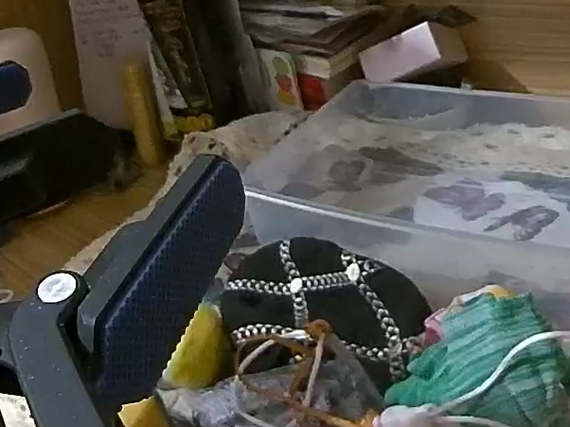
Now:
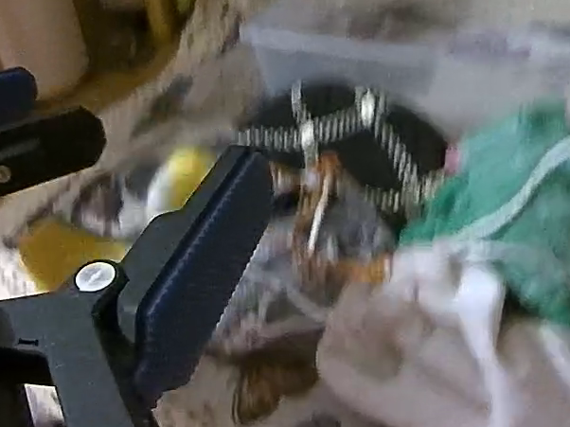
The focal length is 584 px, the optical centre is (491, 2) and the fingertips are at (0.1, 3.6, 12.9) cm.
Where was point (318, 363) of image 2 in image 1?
out of view
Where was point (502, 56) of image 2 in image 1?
[477, 203]
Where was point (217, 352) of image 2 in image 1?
out of view
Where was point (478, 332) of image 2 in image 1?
out of view
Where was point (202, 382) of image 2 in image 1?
out of view
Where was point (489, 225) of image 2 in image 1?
[465, 397]
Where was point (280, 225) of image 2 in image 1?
[274, 377]
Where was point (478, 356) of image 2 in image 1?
out of view
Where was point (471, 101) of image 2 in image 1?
[447, 257]
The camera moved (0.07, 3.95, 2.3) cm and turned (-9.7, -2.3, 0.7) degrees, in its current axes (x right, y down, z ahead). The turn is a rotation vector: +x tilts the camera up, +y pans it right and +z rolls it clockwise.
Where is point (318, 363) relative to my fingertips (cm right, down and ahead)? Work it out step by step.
Same point in image 1: out of view, so can't triangulate
Estimated depth ≈ 16.2 cm
Right of the camera ≈ -5.8 cm
Down from the camera ≈ 12.1 cm
Offset = (right, down, depth) - fingertips = (-5.8, 12.1, 16.2) - (0.1, 3.6, 12.9) = (-5.9, 8.5, 3.3) cm
Is that point where the fingertips would close? no
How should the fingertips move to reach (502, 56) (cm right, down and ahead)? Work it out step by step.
Same point in image 1: (477, 203)
Lens distortion: too large to triangulate
Estimated depth ≈ 39.9 cm
Right of the camera = (x - centre x) · depth / focal length = (502 - 491) · 39.9 / 584 = 0.8 cm
Down from the camera = (y - centre y) · depth / focal length = (56 - 2) · 39.9 / 584 = 3.7 cm
Offset = (right, down, depth) - fingertips = (0.8, 3.7, 39.9) - (0.1, 3.6, 12.9) = (0.7, 0.1, 27.0) cm
Is that point where the fingertips would close? no
